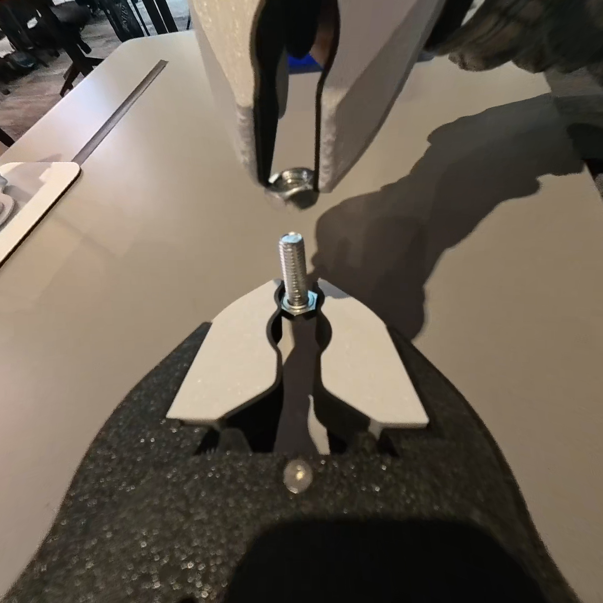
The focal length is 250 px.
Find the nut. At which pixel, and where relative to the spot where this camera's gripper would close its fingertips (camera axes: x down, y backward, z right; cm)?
[293,191], offset (-2.5, 6.4, -0.2)

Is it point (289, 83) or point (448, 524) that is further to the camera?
point (289, 83)

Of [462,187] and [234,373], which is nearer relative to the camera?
[234,373]

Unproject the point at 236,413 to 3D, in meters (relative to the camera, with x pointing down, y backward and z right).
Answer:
(0.028, -0.064, -0.016)

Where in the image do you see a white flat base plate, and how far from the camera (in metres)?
(35, 195), 0.326 metres

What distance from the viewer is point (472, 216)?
21.7 cm

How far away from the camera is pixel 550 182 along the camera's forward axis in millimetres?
221

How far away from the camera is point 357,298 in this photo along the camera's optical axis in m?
0.198

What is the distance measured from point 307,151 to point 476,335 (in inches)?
10.12

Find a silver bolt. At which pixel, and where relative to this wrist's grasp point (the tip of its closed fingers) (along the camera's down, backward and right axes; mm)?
(292, 267), offset (-3, 46, -3)

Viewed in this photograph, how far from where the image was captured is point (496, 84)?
299mm

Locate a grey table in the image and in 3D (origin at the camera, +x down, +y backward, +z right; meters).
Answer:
(130, 228), at (-0.079, -0.275, -0.186)

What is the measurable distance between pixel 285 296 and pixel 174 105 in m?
0.457

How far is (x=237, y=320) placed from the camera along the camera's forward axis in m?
0.095

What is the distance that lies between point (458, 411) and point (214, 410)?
2.49 inches

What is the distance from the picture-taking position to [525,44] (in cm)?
15.1

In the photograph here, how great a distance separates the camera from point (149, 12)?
2.206m

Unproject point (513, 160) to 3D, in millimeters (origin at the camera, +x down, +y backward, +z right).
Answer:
(-134, -240, 201)

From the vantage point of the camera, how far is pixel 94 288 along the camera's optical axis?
0.243 meters

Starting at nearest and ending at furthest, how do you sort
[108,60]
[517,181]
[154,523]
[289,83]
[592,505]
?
[154,523] → [592,505] → [517,181] → [289,83] → [108,60]

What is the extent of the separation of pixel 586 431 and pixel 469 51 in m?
0.234
